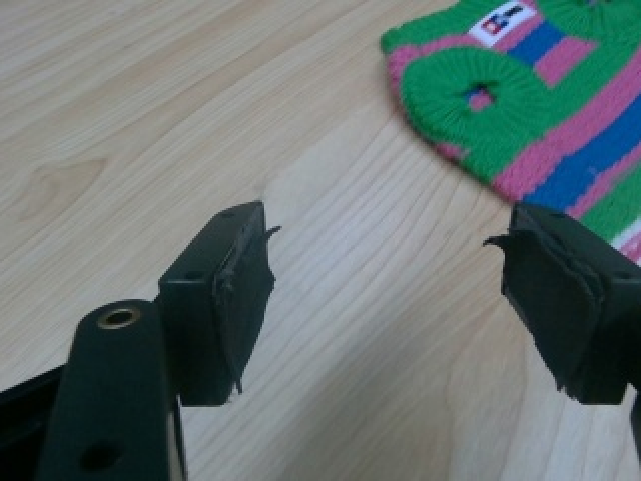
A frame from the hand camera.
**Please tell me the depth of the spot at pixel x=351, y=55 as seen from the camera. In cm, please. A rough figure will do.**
The depth is 21 cm.

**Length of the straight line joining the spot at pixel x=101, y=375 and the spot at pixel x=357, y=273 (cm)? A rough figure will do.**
I'd say 10 cm.

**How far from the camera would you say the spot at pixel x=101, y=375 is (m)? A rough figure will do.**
I'd say 0.06 m.

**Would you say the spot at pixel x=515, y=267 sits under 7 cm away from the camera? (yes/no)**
No.

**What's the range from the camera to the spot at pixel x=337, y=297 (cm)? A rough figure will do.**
Close to 15 cm.

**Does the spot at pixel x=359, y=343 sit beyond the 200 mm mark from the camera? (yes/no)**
No.

